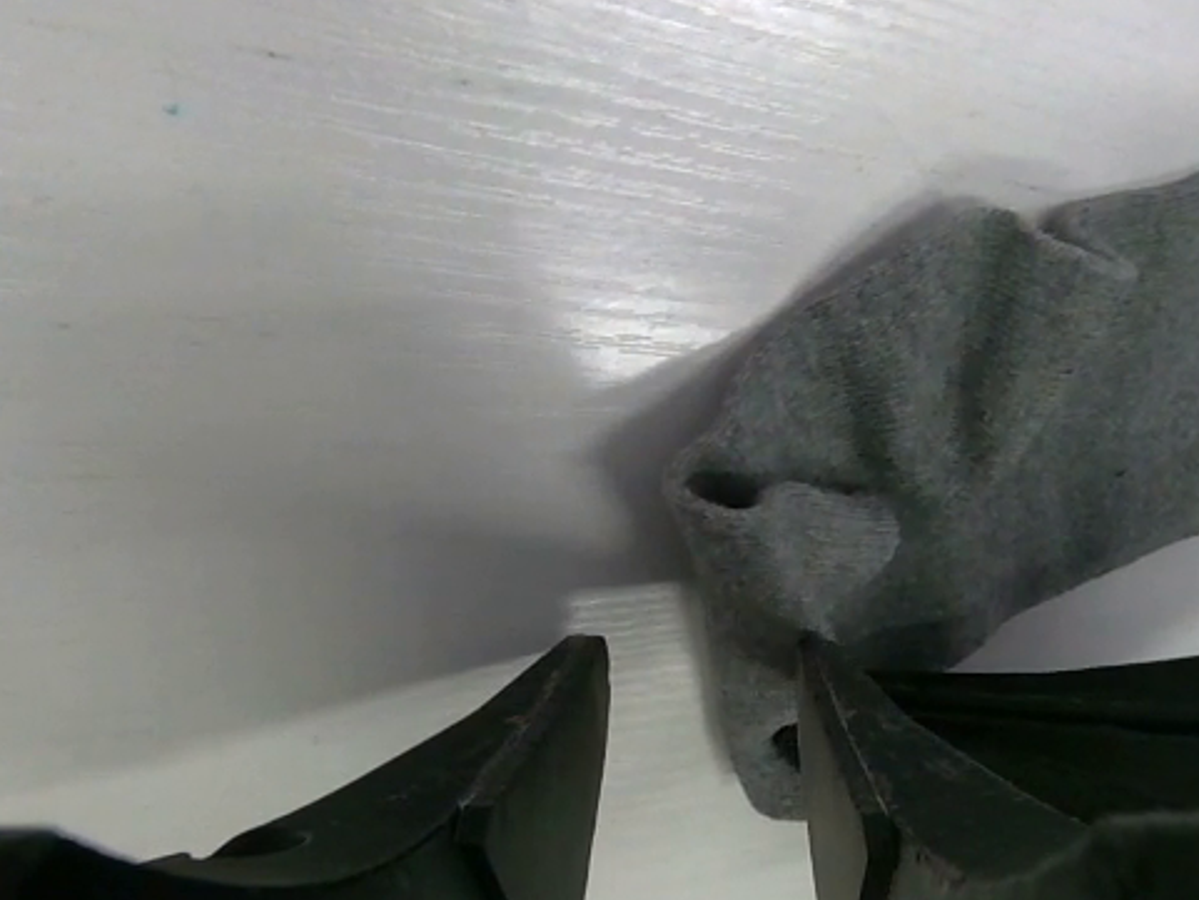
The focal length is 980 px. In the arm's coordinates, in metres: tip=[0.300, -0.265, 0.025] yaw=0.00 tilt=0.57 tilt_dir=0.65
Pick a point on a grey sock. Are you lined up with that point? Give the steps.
Grey sock: at (1015, 410)
Where the gripper would land: (661, 607)
Offset right in the picture: about 0.061 m
Offset up in the picture: about 0.026 m
Picture right, in the arm's axes = (cos(yaw), sin(yaw)) = (cos(0.00), sin(0.00)) = (1.000, 0.000)
Picture up, in the arm's axes = (-sin(yaw), cos(yaw)) = (0.000, 1.000)
Move = offset right * picture right + offset up * picture up = 0.061 * (1.000, 0.000) + 0.026 * (0.000, 1.000) = (0.061, 0.026) m
New position = tip + move = (0.300, -0.265) + (0.061, 0.026) = (0.361, -0.239) m
Distance to move = sqrt(0.061^2 + 0.026^2) = 0.066 m
Lined up (within 0.02 m)? 0.066 >= 0.02, so no
